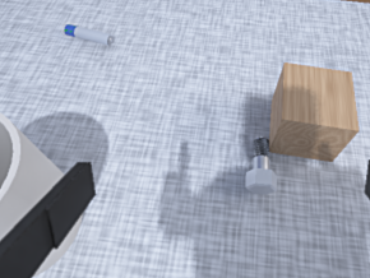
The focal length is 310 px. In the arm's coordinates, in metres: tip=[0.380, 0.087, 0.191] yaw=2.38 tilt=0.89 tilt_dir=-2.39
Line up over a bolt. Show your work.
Bolt: pixel (260, 171)
Where the gripper would land if it went straight down: (214, 247)
Gap right in the image ≈ 0.030 m
Gap up in the image ≈ 0.044 m
Image right, in the arm's axes = (cos(yaw), sin(yaw)) = (cos(2.38), sin(2.38)) = (-0.724, 0.690)
Image up, in the arm's axes = (-sin(yaw), cos(yaw)) = (-0.690, -0.724)
Move = gap right × image right + gap up × image up = 0.030 × (-0.724, 0.690) + 0.044 × (-0.690, -0.724) = (-0.052, -0.011) m
Goal = tip + move = (0.380, 0.087) + (-0.052, -0.011) = (0.328, 0.076) m
Distance to move = √((-0.052)² + (-0.011)²) = 0.053 m
Lined up before moving (within 0.02 m)? 0.053 ≥ 0.02, so no
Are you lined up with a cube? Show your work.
Cube: pixel (313, 112)
Where the gripper would land if it went straight down: (214, 247)
Gap right in the image ≈ 0.061 m
Gap up in the image ≈ 0.072 m
Image right, in the arm's axes = (cos(yaw), sin(yaw)) = (cos(2.38), sin(2.38)) = (-0.724, 0.690)
Image up, in the arm's axes = (-sin(yaw), cos(yaw)) = (-0.690, -0.724)
Move = gap right × image right + gap up × image up = 0.061 × (-0.724, 0.690) + 0.072 × (-0.690, -0.724) = (-0.094, -0.010) m
Goal = tip + move = (0.380, 0.087) + (-0.094, -0.010) = (0.286, 0.077) m
Distance to move = √((-0.094)² + (-0.010)²) = 0.095 m
Lined up (within 0.02 m)? 0.095 ≥ 0.02, so no
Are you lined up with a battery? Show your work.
Battery: pixel (88, 35)
Where the gripper would land if it went straight down: (214, 247)
Gap right in the image ≈ -0.119 m
Gap up in the image ≈ 0.175 m
Image right, in the arm's axes = (cos(yaw), sin(yaw)) = (cos(2.38), sin(2.38)) = (-0.724, 0.690)
Image up, in the arm's axes = (-sin(yaw), cos(yaw)) = (-0.690, -0.724)
Move = gap right × image right + gap up × image up = -0.119 × (-0.724, 0.690) + 0.175 × (-0.690, -0.724) = (-0.035, -0.209) m
Goal = tip + move = (0.380, 0.087) + (-0.035, -0.209) = (0.345, -0.122) m
Distance to move = √((-0.035)² + (-0.209)²) = 0.212 m
Lined up (within 0.02 m)? 0.212 ≥ 0.02, so no
